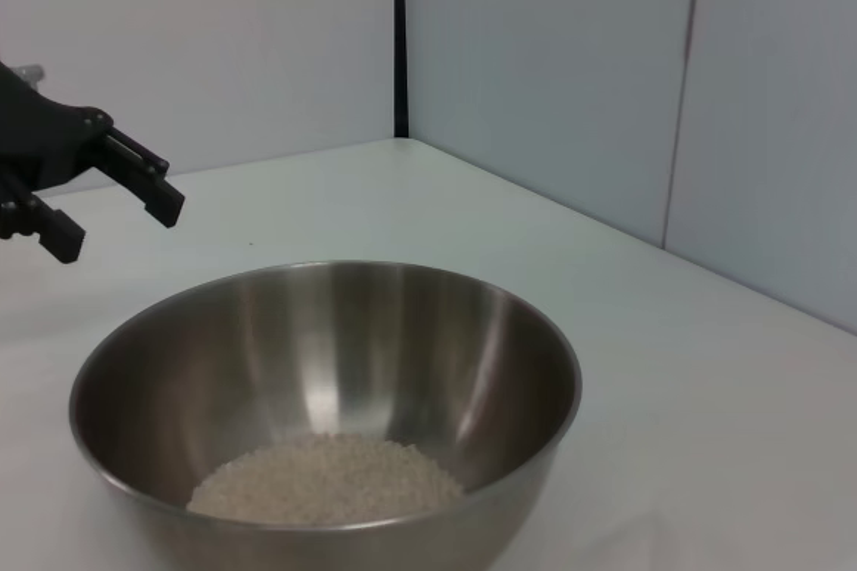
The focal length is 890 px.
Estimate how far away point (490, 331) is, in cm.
47.1
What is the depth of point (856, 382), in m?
0.558
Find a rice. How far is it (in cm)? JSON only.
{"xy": [311, 481], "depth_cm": 46.4}
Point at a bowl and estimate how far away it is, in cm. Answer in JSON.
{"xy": [419, 356], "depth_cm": 49.3}
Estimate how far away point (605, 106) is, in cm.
75.3
